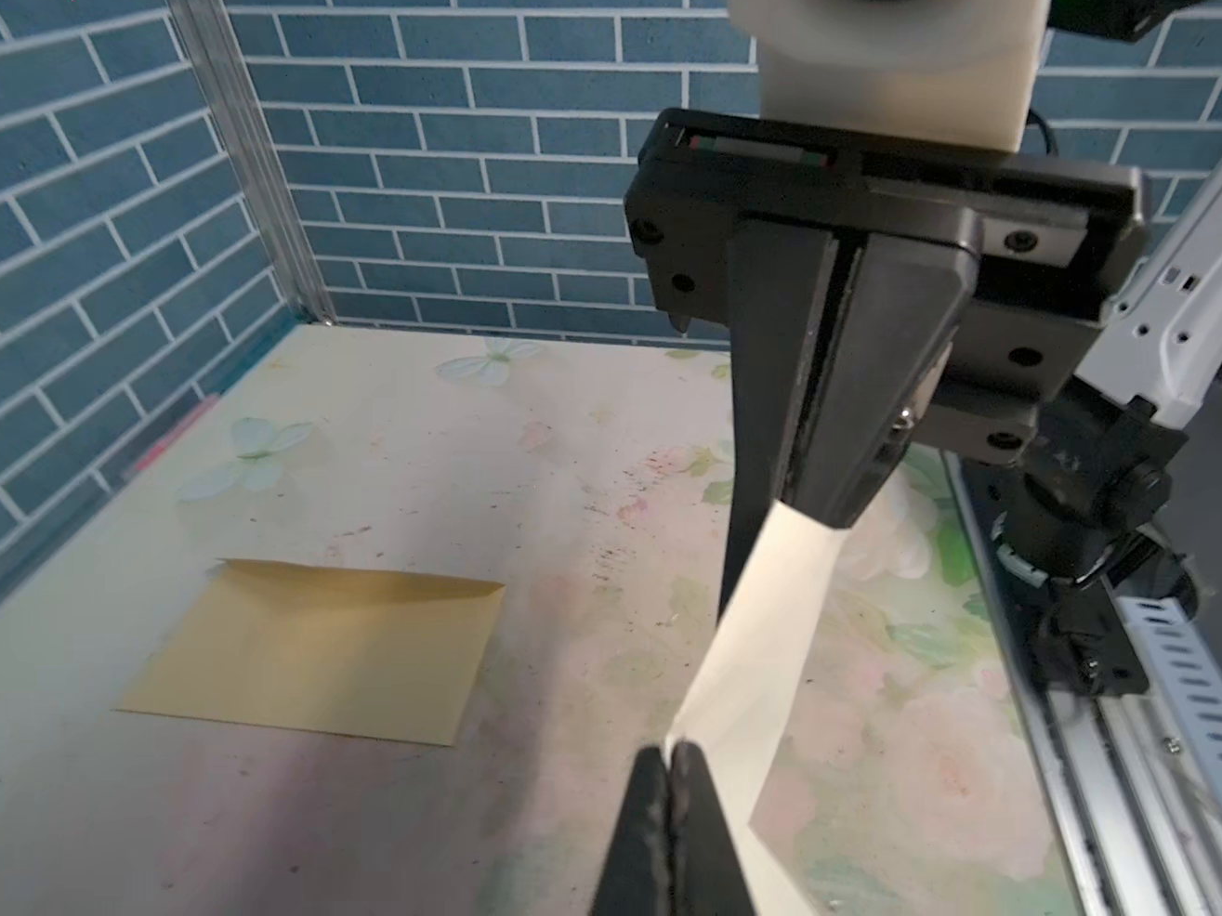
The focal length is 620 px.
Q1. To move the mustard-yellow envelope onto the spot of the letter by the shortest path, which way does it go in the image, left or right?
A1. right

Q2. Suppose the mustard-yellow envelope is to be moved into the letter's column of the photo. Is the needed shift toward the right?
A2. yes

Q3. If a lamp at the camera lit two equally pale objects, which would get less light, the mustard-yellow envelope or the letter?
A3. the mustard-yellow envelope

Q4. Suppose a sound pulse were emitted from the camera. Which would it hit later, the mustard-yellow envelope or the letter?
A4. the mustard-yellow envelope

